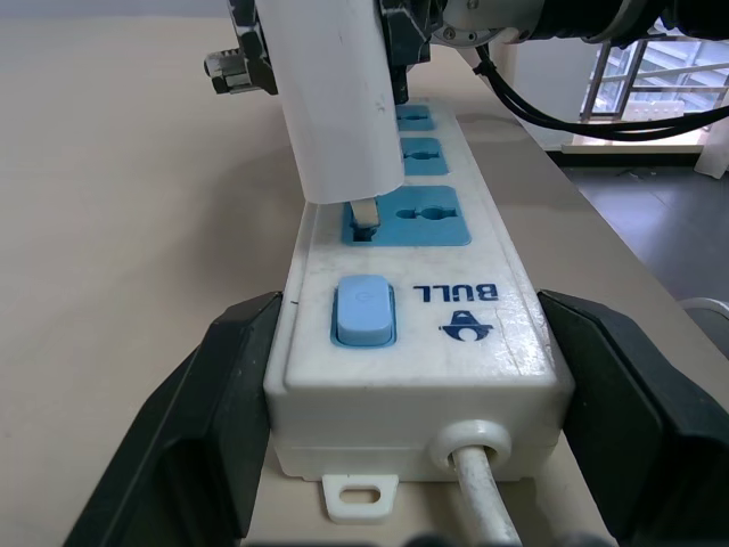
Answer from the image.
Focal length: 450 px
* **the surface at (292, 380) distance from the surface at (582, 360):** 0.052 m.
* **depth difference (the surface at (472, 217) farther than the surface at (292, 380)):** 0.046 m.
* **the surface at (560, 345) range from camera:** 0.087 m.
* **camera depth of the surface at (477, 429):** 0.084 m.
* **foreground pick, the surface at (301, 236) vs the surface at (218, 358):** The surface at (218, 358).
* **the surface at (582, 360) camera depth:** 0.079 m.
